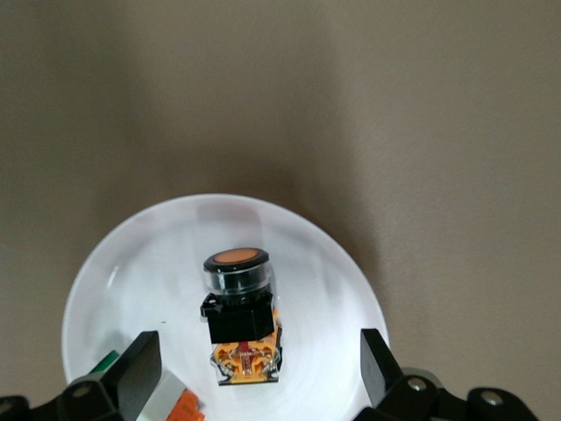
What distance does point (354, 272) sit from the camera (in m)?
0.180

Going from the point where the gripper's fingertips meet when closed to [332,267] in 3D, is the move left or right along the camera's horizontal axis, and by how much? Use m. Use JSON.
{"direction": "right", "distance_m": 0.038}

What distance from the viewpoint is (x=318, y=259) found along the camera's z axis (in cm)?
18.7

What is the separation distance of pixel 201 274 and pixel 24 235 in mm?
116

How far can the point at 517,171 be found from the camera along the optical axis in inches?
7.10

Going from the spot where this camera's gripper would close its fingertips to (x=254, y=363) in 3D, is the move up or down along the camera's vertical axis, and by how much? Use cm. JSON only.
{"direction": "down", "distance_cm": 2.0}

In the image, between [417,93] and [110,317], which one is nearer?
[417,93]

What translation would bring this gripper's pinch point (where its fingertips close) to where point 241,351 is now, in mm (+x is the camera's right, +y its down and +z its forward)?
(-11, 13, 13)

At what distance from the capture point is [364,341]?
5.45 inches

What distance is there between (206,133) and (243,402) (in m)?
0.161

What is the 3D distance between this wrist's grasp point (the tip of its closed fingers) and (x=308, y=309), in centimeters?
4.0

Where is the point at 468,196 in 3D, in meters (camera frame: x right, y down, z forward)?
(0.101, -0.008, 0.184)

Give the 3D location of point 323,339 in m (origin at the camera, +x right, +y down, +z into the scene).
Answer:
(0.023, 0.074, 0.195)

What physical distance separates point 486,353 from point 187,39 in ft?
0.806

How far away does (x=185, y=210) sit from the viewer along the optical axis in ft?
0.610

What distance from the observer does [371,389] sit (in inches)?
5.12

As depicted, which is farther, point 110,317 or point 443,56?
point 110,317

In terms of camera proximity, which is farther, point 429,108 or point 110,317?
point 110,317

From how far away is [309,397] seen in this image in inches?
7.86

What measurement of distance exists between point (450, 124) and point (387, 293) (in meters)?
0.099

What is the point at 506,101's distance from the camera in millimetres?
177

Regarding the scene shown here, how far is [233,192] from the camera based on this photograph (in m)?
0.195

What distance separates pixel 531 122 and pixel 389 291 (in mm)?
117

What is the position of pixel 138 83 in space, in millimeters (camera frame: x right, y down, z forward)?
(-82, -73, 192)

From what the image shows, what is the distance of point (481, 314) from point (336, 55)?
16.5 cm
